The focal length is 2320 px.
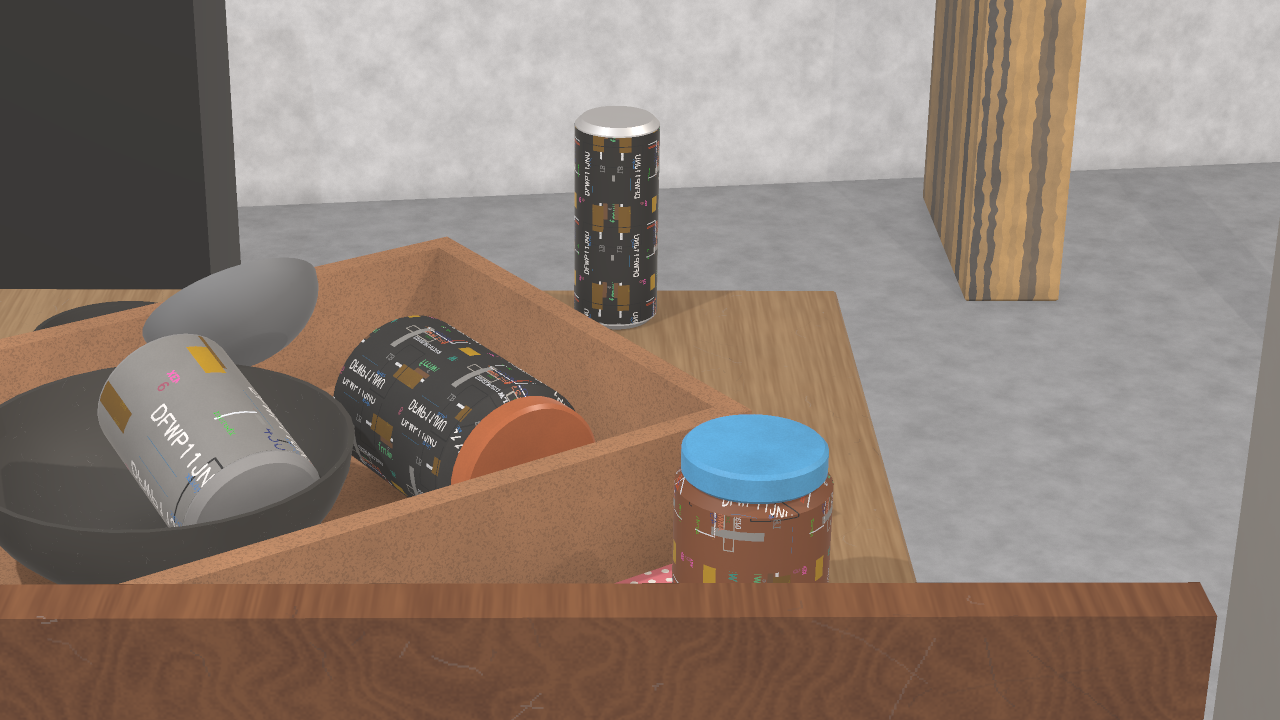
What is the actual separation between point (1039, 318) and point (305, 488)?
289.4 centimetres

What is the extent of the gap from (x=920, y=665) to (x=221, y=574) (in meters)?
0.442

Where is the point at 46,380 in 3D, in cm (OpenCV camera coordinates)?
(-32.5, 1.1, 126.7)

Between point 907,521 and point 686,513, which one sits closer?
point 686,513

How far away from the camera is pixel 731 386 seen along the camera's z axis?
1.395m

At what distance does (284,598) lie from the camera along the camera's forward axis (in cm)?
67.5

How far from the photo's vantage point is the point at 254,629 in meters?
0.665

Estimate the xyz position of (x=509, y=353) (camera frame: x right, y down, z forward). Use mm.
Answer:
(-76, -4, 1352)

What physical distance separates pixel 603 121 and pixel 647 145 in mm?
31

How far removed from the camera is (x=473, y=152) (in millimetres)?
4354

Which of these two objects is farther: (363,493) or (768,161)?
(768,161)

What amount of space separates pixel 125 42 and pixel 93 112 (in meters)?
0.112

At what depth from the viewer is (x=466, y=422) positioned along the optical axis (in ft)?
3.798

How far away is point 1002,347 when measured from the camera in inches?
148.31

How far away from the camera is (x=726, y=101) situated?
14.423 ft

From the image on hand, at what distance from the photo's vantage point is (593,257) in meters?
1.453

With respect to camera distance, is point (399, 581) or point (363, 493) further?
point (363, 493)

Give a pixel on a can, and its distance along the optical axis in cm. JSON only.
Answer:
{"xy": [616, 215], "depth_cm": 143.7}
